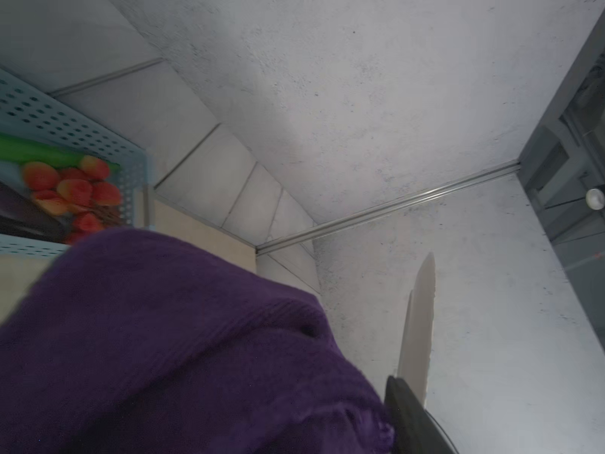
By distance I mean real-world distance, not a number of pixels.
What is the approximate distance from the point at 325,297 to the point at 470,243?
0.490 m

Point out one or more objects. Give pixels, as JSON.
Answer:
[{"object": "aubergine", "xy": [6, 208]}, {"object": "cucumber", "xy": [13, 152]}]

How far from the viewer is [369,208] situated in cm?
85.2

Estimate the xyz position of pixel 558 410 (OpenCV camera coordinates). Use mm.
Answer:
(618, 415, 523)

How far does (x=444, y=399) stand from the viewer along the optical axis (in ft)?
2.078

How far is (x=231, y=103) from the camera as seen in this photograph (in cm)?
48.1

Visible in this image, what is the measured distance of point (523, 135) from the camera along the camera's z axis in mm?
602

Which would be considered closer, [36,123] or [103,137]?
[36,123]

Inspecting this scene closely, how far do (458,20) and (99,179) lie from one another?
2.107 ft

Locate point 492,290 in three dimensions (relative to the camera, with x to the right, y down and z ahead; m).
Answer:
(0.540, 0.169, 0.653)

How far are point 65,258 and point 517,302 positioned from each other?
868mm

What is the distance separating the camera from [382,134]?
1.876 ft

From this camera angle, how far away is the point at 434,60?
43.2 centimetres

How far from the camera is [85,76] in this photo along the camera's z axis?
16.13 inches

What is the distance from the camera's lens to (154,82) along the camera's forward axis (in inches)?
17.04

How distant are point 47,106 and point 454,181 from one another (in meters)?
0.905

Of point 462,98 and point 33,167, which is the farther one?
point 462,98
